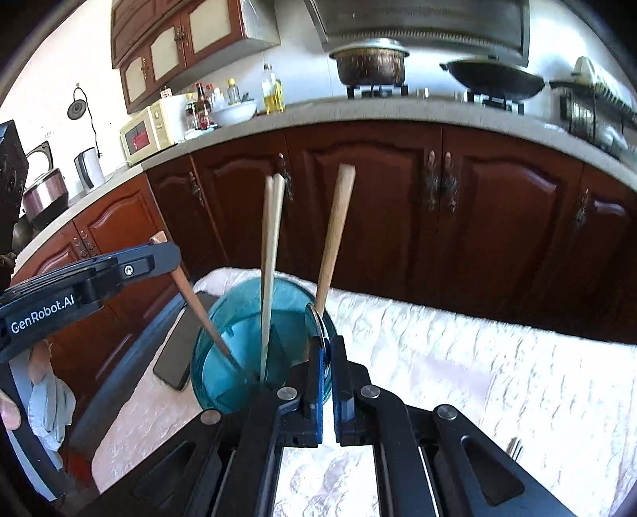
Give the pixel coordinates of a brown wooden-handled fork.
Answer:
(200, 311)

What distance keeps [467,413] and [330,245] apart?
9.00 inches

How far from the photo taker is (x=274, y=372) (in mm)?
208

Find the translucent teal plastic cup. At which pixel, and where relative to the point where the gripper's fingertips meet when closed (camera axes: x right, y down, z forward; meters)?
[247, 342], offset (-0.070, 0.019, 0.087)

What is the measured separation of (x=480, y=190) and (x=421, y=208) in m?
0.163

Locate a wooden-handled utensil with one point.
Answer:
(335, 235)

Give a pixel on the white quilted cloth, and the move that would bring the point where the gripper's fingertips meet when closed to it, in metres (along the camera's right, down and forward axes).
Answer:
(458, 358), offset (0.148, 0.046, 0.098)

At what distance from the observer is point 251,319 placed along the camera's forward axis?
0.708 feet

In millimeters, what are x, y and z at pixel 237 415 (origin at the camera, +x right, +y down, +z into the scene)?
(-27, 43, 68)

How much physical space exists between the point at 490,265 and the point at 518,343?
46.1 centimetres

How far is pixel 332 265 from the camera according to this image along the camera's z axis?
0.484ft

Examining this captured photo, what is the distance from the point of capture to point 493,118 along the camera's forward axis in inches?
12.97

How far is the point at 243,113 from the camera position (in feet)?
2.077

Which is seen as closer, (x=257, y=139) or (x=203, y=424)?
(x=203, y=424)

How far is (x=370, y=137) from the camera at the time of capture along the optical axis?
0.496 metres

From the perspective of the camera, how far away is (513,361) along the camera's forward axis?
0.199 meters

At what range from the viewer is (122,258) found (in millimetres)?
95

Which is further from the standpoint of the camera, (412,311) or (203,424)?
(412,311)

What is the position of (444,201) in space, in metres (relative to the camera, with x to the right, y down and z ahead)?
(0.302, -0.200, 0.526)

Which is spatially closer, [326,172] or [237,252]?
[326,172]

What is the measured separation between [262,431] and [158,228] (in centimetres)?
126.4
